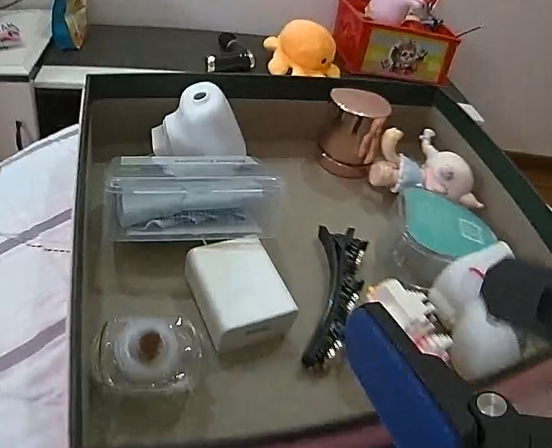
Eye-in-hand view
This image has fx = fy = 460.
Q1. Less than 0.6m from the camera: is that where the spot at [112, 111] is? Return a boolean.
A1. True

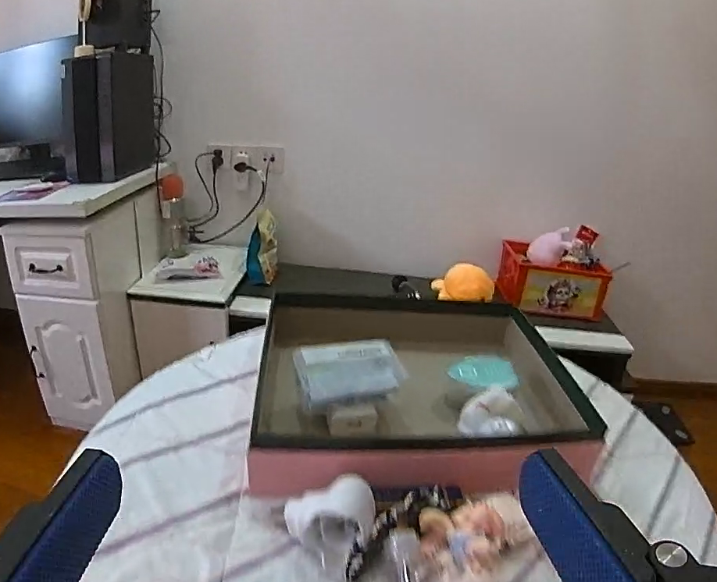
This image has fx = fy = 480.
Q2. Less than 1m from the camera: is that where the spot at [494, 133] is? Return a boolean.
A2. False

